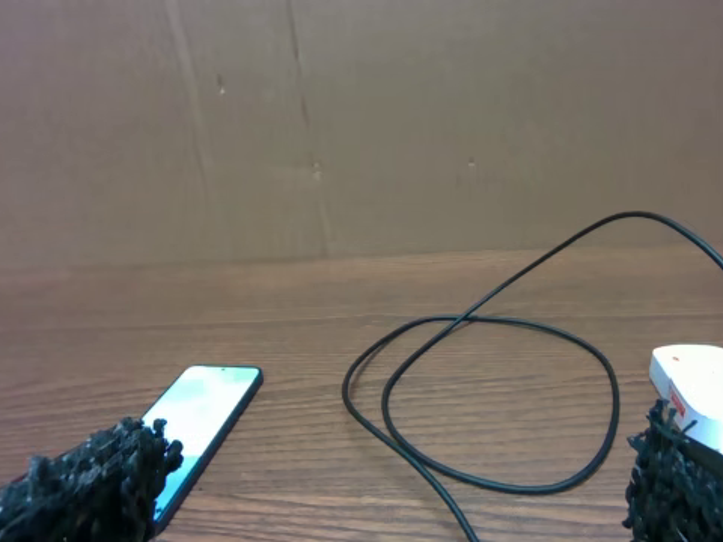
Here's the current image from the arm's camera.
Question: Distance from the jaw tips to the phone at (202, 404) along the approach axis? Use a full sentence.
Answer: In the pointing direction, the distance still to close between the jaws and the phone at (202, 404) is 237 mm.

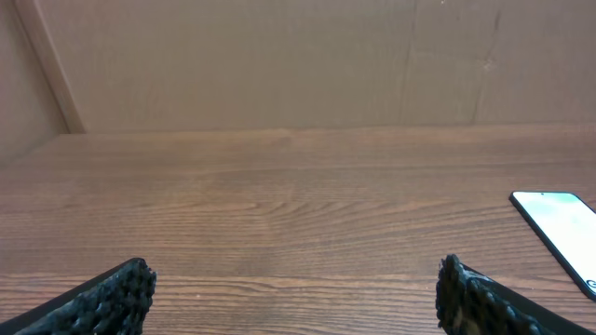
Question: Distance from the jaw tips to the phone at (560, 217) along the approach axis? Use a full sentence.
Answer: In the pointing direction, the distance still to close between the jaws and the phone at (560, 217) is 214 mm.

